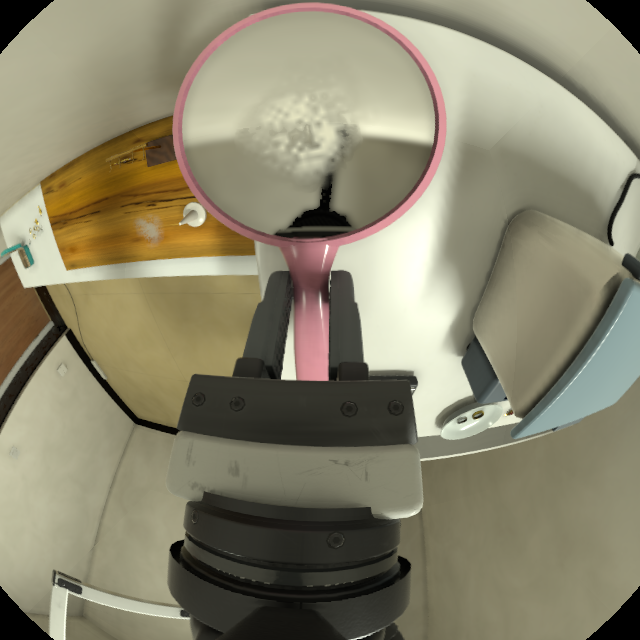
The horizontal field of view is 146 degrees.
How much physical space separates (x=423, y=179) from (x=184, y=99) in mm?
105

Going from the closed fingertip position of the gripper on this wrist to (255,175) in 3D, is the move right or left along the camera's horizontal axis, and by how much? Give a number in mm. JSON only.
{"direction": "left", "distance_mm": 22}

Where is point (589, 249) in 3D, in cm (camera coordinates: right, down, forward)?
(14.8, -3.9, 7.6)

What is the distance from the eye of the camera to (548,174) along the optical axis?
0.367ft

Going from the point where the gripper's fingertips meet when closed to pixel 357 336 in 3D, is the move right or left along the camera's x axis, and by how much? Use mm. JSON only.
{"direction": "right", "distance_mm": 19}

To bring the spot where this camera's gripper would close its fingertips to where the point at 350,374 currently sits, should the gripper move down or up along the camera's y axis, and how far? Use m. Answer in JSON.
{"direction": "down", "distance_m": 0.037}

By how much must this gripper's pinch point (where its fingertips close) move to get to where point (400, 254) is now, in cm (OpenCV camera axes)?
(6.3, -2.8, 4.2)

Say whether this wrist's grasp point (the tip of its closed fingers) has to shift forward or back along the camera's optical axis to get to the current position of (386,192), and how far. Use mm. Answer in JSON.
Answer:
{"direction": "back", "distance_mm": 38}

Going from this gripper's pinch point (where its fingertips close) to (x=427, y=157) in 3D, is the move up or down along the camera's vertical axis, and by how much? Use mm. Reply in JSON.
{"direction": "up", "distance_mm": 46}

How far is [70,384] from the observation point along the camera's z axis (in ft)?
4.496

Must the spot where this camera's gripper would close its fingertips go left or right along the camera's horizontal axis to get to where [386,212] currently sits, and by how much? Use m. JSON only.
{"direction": "right", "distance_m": 0.033}

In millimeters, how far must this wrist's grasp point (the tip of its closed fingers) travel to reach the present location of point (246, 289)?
1078

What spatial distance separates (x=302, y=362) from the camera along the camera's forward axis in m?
0.156

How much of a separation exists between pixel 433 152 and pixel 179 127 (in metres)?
0.105

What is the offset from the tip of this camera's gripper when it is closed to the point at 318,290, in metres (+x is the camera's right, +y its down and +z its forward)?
(0.004, 0.005, -0.007)

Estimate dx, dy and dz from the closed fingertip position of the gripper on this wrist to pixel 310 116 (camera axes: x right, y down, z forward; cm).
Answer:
(0.1, -5.7, -5.6)

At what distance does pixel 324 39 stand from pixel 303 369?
175 millimetres

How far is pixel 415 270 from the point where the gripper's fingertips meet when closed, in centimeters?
9.3

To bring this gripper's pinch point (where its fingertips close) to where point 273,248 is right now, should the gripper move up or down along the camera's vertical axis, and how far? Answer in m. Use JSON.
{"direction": "up", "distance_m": 0.032}

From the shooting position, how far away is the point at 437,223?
15.3cm
